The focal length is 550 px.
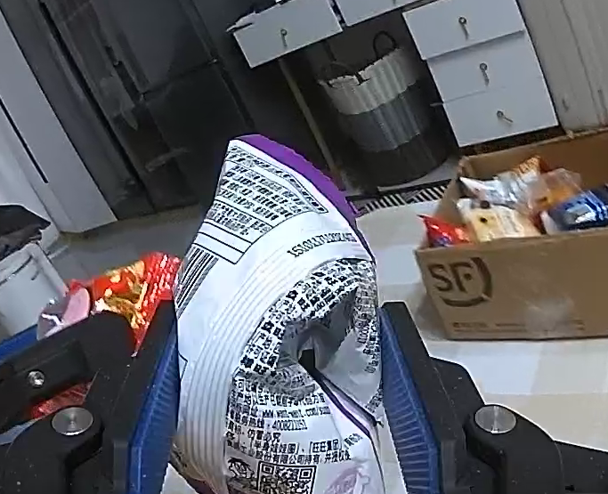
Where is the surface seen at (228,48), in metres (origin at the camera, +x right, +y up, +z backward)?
(-0.318, 0.835, -2.192)

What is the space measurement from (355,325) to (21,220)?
208.1 centimetres

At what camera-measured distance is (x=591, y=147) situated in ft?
1.59

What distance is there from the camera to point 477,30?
5.279 ft

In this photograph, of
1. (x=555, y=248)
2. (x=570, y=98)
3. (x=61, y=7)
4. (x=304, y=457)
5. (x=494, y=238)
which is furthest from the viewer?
(x=61, y=7)

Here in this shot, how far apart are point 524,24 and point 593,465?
1.74 metres

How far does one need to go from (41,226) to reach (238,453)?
6.715ft

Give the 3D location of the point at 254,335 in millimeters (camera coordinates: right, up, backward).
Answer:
(-10, -18, -109)

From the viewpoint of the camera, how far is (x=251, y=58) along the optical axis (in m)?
2.10

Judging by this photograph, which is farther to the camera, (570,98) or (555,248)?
(570,98)

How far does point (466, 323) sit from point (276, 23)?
1747mm

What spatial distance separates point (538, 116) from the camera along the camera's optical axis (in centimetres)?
167.8

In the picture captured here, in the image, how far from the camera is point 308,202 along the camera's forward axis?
0.12 m

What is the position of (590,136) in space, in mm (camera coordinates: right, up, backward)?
(284, 101, -479)

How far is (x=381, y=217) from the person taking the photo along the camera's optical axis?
2.592ft

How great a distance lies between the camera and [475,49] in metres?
1.66

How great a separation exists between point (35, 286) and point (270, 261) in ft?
3.59

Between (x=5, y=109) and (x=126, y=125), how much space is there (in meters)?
1.25

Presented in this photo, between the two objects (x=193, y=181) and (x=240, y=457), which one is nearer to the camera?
(x=240, y=457)

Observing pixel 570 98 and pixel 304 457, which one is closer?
pixel 304 457

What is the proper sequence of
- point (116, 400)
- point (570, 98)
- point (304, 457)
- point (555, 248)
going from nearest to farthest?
point (116, 400), point (304, 457), point (555, 248), point (570, 98)

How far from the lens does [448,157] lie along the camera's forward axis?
211.9 cm

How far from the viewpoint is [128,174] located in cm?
304.9
